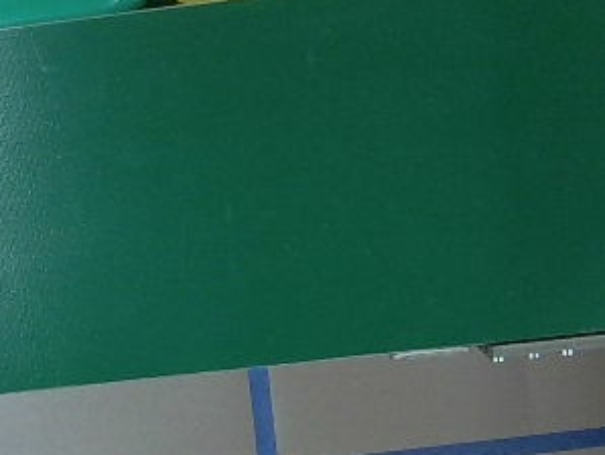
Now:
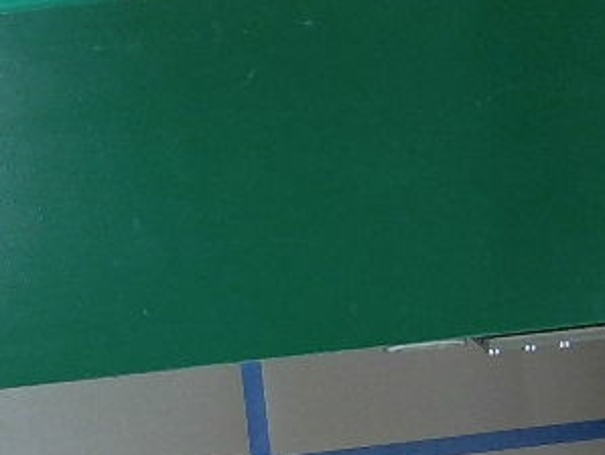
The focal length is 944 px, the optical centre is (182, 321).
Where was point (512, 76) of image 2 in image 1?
[516, 88]
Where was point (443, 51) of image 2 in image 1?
[448, 64]
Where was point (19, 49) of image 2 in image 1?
[33, 62]
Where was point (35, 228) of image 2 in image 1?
[47, 236]
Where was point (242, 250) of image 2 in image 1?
[250, 259]
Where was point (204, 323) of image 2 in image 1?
[212, 331]
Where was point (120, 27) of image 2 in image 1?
[132, 40]
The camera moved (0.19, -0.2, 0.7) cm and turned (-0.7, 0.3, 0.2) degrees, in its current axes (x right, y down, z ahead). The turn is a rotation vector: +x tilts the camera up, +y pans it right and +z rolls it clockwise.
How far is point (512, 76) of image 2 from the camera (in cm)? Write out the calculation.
Same point in image 1: (516, 88)
Lens distortion: small
Corrected for the turn = (516, 88) rotated by (0.7, -0.3, -0.2) degrees = (511, 75)
Shift in x = 511 − 512 = -1 px, too small to triangulate
Depth ≈ 36.7 cm
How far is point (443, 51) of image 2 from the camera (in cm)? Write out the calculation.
Same point in image 1: (448, 64)
Lens distortion: small
Corrected for the turn = (448, 64) rotated by (0.7, -0.3, -0.2) degrees = (443, 51)
Shift in x = 443 − 443 = 0 px, too small to triangulate
Depth ≈ 36.6 cm
